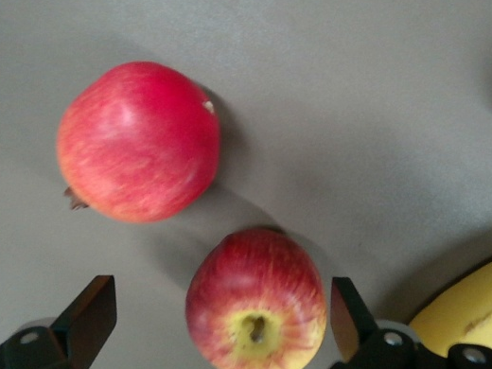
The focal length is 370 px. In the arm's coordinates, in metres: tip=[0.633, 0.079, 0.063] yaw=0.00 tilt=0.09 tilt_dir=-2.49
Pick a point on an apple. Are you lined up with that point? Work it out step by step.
Apple: at (256, 316)
Spot straight below the gripper: (224, 292)
Gap right in the picture ~ 0.014 m
Gap up in the picture ~ -0.013 m
Picture right, in the arm's axes = (cos(yaw), sin(yaw)) = (cos(0.00), sin(0.00)) = (1.000, 0.000)
Picture up, in the arm's axes = (-sin(yaw), cos(yaw)) = (0.000, 1.000)
Move = gap right * picture right + gap up * picture up = 0.014 * (1.000, 0.000) + (-0.013) * (0.000, 1.000) = (0.014, -0.013) m
Target = tip + move = (0.633, 0.079) + (0.014, -0.013) = (0.647, 0.066) m
Length of the move = sqrt(0.014**2 + (-0.013)**2) = 0.019 m
Lined up (within 0.02 m)? 0.019 < 0.02, so yes
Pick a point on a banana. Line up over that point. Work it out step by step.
Banana: at (484, 309)
Spot straight below the gripper: (224, 292)
Gap right in the picture ~ 0.133 m
Gap up in the picture ~ -0.023 m
Picture right, in the arm's axes = (cos(yaw), sin(yaw)) = (cos(0.00), sin(0.00)) = (1.000, 0.000)
Picture up, in the arm's axes = (-sin(yaw), cos(yaw)) = (0.000, 1.000)
Move = gap right * picture right + gap up * picture up = 0.133 * (1.000, 0.000) + (-0.023) * (0.000, 1.000) = (0.133, -0.023) m
Target = tip + move = (0.633, 0.079) + (0.133, -0.023) = (0.766, 0.056) m
Length of the move = sqrt(0.133**2 + (-0.023)**2) = 0.135 m
Lined up before the move (within 0.02 m)? 0.135 >= 0.02, so no
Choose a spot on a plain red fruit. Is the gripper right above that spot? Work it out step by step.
Plain red fruit: at (139, 142)
Spot straight below the gripper: (224, 292)
Gap right in the picture ~ -0.033 m
Gap up in the picture ~ 0.071 m
Picture right, in the arm's axes = (cos(yaw), sin(yaw)) = (cos(0.00), sin(0.00)) = (1.000, 0.000)
Picture up, in the arm's axes = (-sin(yaw), cos(yaw)) = (0.000, 1.000)
Move = gap right * picture right + gap up * picture up = -0.033 * (1.000, 0.000) + 0.071 * (0.000, 1.000) = (-0.033, 0.071) m
Target = tip + move = (0.633, 0.079) + (-0.033, 0.071) = (0.600, 0.150) m
Length of the move = sqrt((-0.033)**2 + 0.071**2) = 0.078 m
Lined up (within 0.02 m)? 0.078 >= 0.02, so no
